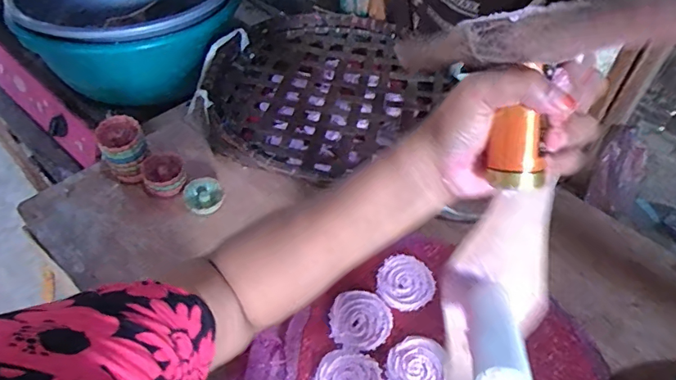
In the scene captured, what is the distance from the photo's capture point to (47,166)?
1.142 m

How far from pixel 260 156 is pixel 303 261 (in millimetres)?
343

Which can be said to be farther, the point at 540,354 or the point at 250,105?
the point at 250,105

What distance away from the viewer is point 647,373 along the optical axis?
601 mm

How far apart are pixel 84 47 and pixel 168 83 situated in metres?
0.172

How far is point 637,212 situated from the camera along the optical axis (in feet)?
2.826

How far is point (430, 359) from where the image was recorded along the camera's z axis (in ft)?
1.895

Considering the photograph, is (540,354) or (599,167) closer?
(540,354)

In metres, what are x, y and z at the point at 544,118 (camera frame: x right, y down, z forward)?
(0.120, -0.042, 0.278)

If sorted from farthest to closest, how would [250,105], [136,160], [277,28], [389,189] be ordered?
[277,28] > [250,105] > [136,160] > [389,189]

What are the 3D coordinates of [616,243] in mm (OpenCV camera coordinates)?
(438, 84, 750)

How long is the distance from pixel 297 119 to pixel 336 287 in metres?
0.323

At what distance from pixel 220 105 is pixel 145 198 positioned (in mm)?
191

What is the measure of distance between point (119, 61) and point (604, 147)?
34.39 inches

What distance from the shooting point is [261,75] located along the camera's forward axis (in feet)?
2.927

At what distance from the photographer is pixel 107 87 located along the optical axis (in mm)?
918

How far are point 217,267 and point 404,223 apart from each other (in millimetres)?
164

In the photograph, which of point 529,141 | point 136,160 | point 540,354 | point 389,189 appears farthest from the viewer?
point 136,160

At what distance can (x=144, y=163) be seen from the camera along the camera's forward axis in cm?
72.6

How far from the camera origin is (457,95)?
288mm

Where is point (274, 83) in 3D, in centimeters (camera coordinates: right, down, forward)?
(-11.5, -19.3, 86.9)

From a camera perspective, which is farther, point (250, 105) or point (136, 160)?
point (250, 105)

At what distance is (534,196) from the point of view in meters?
0.316
